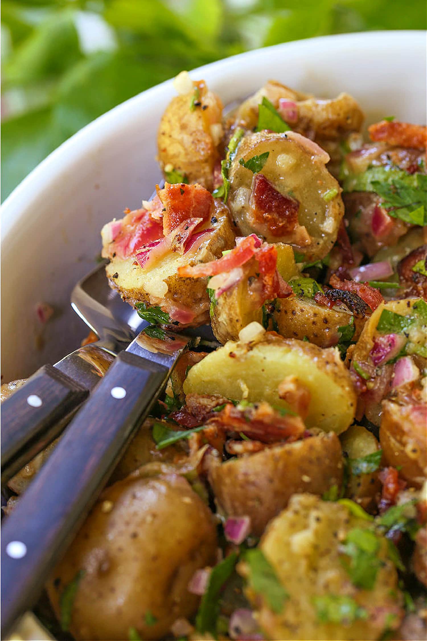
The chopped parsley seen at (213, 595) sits 21.5 centimeters from the camera.
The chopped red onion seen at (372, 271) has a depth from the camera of 29.3 centimeters.
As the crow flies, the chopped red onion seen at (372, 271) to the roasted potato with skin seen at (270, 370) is 7.1 centimeters.
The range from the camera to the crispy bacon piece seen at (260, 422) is 22.8 centimeters.
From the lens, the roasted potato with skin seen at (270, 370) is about 23.7 centimeters away.
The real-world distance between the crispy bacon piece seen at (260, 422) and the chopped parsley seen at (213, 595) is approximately 4.2 centimeters.
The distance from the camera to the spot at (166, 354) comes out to 25.5 centimeters.
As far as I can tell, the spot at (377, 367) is 24.8 centimeters from the camera.
